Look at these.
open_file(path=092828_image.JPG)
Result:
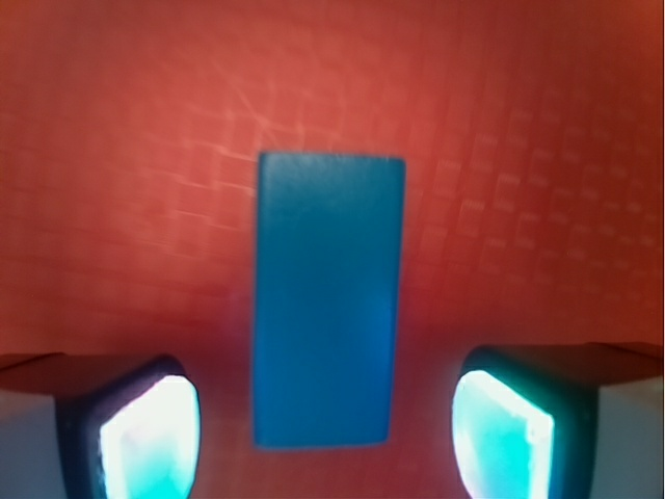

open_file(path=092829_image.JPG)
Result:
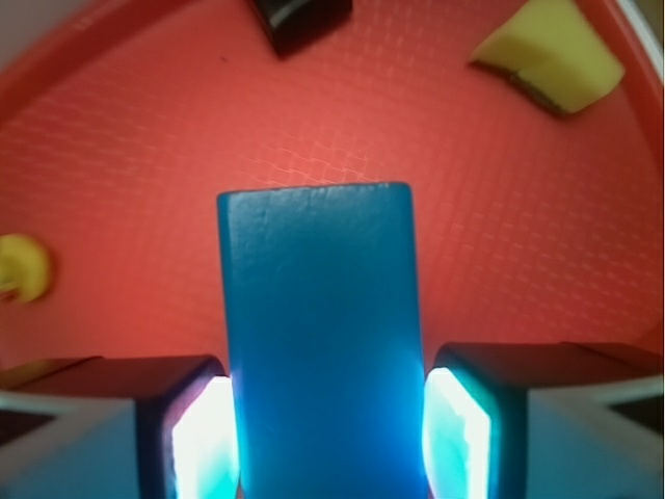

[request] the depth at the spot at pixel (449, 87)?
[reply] 0.166 m.
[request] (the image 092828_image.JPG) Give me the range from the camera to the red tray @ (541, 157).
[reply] 0.085 m.
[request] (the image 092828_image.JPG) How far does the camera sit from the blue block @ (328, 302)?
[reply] 0.067 m.
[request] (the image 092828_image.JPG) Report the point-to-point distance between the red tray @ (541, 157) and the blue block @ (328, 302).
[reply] 0.068 m.
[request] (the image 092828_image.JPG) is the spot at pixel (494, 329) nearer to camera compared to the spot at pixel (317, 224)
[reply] Nope.
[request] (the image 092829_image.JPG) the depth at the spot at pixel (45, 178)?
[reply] 0.169 m.
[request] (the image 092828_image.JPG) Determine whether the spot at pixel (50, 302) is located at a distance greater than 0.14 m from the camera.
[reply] Nope.
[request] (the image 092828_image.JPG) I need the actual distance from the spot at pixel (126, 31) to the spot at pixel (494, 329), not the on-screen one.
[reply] 0.117 m.
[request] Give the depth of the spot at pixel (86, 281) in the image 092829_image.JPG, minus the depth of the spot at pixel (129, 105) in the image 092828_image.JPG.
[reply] 0.095 m.
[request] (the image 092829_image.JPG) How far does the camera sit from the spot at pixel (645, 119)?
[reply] 0.165 m.
